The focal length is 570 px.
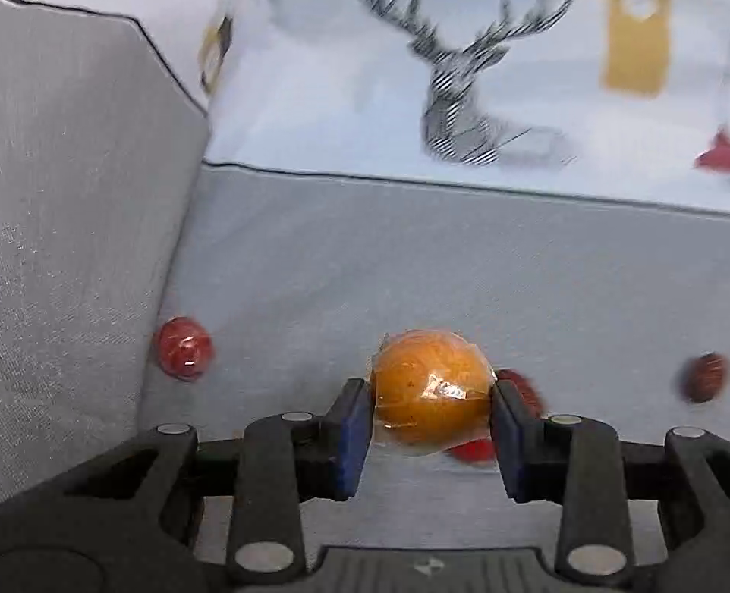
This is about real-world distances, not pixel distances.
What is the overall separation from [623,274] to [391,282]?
155 mm

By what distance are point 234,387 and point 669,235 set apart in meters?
0.317

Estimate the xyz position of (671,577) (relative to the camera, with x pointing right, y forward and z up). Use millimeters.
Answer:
(34, 52, -33)

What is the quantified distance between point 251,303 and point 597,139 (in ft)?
1.012

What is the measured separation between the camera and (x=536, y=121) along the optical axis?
43.6cm

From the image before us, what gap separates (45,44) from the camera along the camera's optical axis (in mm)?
238

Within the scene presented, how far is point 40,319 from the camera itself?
0.696 feet

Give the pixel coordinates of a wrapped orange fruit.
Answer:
[432,391]

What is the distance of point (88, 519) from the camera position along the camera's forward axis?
0.220ft

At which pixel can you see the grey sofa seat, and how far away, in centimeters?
[679,296], 33.6 centimeters

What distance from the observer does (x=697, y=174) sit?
414 mm

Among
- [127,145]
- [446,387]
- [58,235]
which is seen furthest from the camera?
[127,145]

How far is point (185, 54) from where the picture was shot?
31.9 cm

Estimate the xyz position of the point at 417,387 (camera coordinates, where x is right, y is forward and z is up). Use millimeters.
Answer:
(14, 157, -25)

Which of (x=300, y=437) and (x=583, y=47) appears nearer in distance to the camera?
(x=300, y=437)

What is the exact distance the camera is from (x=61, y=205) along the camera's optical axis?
229 mm

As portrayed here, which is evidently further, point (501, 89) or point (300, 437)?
point (501, 89)

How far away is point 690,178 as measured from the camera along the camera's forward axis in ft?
1.343

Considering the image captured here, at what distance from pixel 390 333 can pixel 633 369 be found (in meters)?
0.145
